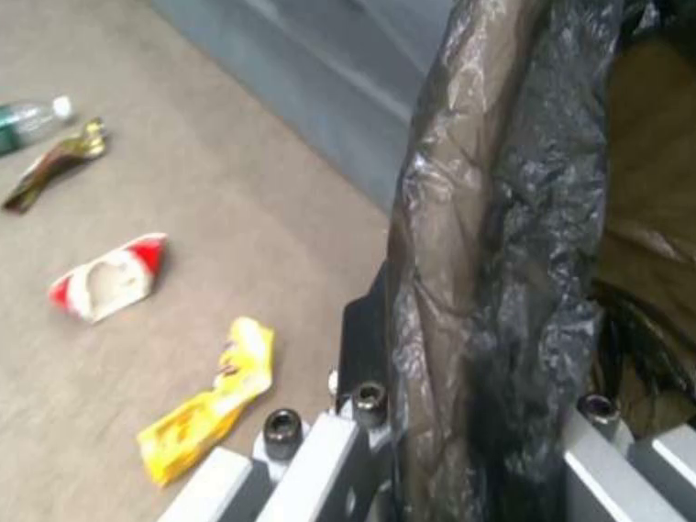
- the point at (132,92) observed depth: 0.999 metres
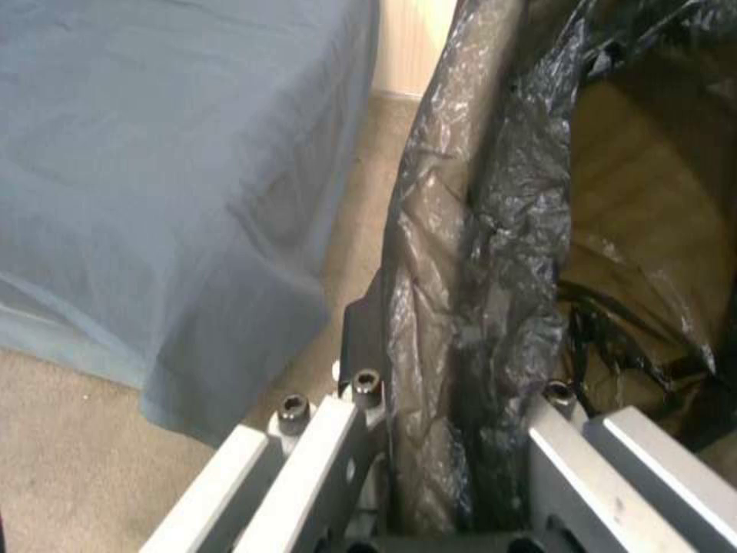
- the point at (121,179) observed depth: 0.337 metres
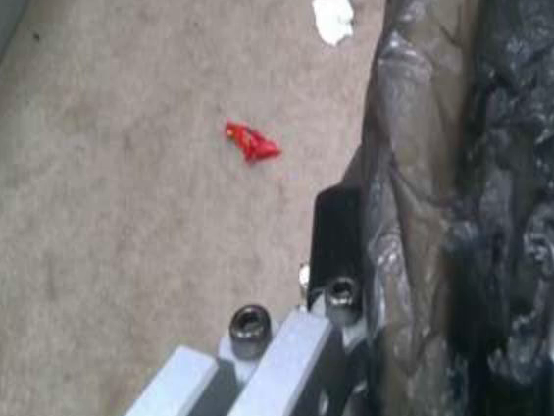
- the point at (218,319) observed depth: 0.583 metres
